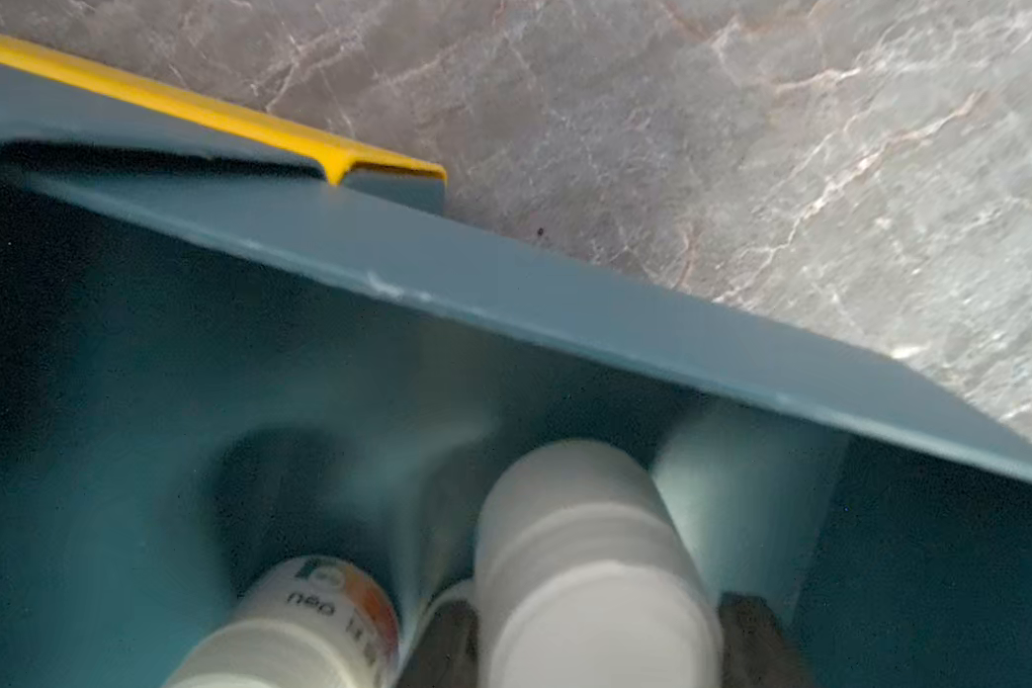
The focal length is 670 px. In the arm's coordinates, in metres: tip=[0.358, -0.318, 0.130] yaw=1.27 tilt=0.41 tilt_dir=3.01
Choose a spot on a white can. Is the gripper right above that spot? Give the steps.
White can: at (600, 639)
Where the gripper would land: (584, 634)
Offset right in the picture ≈ 0.004 m
Offset up in the picture ≈ 0.008 m
Picture right, in the arm's axes = (cos(yaw), sin(yaw)) = (cos(1.27), sin(1.27)) = (0.296, 0.955)
Picture up, in the arm's axes = (-sin(yaw), cos(yaw)) = (-0.955, 0.296)
Move = offset right * picture right + offset up * picture up = 0.004 * (0.296, 0.955) + 0.008 * (-0.955, 0.296) = (-0.006, 0.006) m
Target = tip + move = (0.358, -0.318) + (-0.006, 0.006) = (0.352, -0.312) m
Distance to move = sqrt((-0.006)^2 + 0.006^2) = 0.008 m
Lined up (within 0.02 m)? 0.008 < 0.02, so yes
